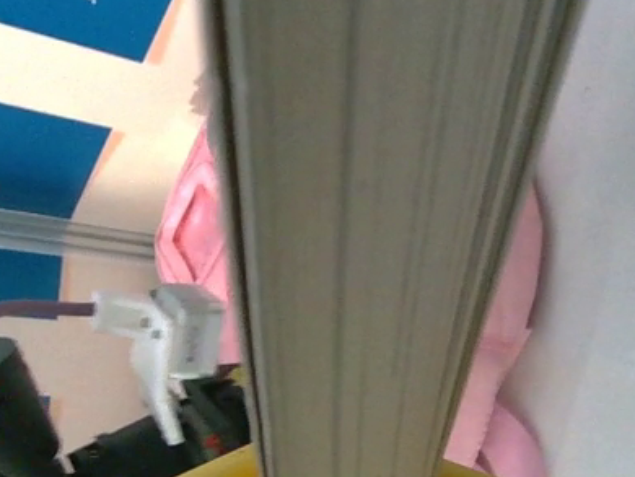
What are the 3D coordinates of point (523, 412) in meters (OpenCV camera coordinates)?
(0.104, 0.088, 0.317)

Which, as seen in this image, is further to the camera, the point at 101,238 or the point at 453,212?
the point at 101,238

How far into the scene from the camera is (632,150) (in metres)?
0.285

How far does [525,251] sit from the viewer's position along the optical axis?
31.3 centimetres

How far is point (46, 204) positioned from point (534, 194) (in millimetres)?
749

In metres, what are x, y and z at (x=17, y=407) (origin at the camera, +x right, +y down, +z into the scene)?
(-0.135, 0.076, 0.289)

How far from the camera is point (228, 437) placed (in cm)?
31.3

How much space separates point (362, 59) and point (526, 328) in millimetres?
293

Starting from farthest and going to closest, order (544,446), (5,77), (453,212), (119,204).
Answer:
1. (119,204)
2. (5,77)
3. (544,446)
4. (453,212)

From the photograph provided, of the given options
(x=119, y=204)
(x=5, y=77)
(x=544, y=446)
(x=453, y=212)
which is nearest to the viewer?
(x=453, y=212)

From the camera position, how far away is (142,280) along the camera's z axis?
0.999 m

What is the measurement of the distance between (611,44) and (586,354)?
0.489 ft

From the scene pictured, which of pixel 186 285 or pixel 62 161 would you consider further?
pixel 62 161

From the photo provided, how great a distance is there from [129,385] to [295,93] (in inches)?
37.25

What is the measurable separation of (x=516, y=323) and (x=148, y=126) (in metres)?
0.552

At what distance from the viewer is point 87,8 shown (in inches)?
22.90

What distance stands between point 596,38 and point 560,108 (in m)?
0.037

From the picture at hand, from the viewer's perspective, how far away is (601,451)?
27.4cm

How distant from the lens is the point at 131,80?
2.212 feet

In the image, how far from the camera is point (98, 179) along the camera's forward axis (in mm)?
848

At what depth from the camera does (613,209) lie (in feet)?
0.952

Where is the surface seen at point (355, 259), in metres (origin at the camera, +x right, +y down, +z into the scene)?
(0.003, 0.002, 0.049)

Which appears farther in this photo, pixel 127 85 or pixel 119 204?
pixel 119 204
